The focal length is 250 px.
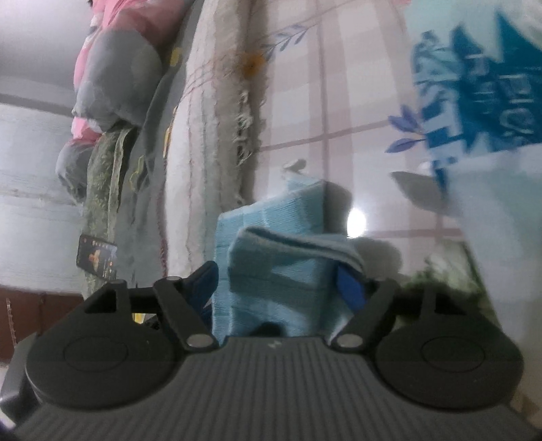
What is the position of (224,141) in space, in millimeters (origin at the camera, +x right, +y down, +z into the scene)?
(-41, -69, 213)

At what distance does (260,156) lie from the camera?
219mm

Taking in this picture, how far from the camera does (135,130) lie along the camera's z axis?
18.95 inches

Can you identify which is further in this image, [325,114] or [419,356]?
[325,114]

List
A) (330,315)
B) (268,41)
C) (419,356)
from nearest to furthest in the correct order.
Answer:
(419,356) → (330,315) → (268,41)

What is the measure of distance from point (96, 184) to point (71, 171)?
298 millimetres

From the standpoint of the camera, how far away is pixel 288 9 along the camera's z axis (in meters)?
0.223

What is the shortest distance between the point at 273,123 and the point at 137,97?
0.314 m

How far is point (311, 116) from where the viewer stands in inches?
7.55

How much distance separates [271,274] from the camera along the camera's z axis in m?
0.132

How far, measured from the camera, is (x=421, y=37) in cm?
8.0

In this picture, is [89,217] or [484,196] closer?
[484,196]

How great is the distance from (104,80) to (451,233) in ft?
1.614

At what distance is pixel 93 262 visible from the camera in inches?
17.54

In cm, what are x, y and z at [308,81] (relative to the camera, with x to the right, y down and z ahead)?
(3.2, -12.1, 19.6)

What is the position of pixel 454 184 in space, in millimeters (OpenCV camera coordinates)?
(57, -11, 63)

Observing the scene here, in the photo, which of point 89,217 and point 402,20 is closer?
point 402,20

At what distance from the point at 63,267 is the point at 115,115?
2.263 m

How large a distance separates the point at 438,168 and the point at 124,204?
0.477 meters

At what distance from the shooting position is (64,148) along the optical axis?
23.72 inches

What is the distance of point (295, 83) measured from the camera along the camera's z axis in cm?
20.5

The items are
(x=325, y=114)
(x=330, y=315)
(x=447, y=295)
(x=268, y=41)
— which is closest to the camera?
(x=447, y=295)

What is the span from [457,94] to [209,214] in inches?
7.38
